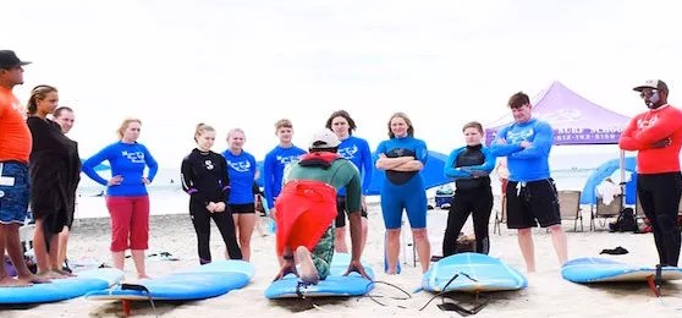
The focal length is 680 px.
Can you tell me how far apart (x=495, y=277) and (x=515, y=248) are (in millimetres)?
4764

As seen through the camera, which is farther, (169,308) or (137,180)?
(137,180)

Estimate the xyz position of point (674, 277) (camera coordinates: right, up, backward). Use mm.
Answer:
(2160, -765, -4383)

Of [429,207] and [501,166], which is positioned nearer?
[501,166]

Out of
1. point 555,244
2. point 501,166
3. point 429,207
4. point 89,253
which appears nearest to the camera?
point 555,244

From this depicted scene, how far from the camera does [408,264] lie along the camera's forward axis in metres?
7.58

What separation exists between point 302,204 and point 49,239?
206 centimetres

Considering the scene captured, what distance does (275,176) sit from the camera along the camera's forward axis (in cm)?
649

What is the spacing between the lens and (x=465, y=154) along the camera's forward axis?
6285 millimetres

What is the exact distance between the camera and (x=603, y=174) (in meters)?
13.1

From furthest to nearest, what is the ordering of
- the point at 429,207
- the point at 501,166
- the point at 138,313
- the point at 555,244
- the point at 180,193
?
1. the point at 180,193
2. the point at 429,207
3. the point at 501,166
4. the point at 555,244
5. the point at 138,313

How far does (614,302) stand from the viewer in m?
4.19

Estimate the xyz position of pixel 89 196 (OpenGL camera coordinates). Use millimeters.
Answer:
(-13739, -2040, -36843)

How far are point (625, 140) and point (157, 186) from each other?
172ft

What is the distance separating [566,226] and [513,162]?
23.0 feet

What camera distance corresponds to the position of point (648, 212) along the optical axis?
5.31 meters

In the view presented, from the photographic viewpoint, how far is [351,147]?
6.36m

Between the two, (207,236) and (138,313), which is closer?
(138,313)

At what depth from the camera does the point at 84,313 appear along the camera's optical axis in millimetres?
4297

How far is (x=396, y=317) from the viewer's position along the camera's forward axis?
4011mm

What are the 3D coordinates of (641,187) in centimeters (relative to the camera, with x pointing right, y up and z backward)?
(237, -23, -535)

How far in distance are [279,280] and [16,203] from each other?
1797 mm

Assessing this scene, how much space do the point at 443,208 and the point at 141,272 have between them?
11.6 m
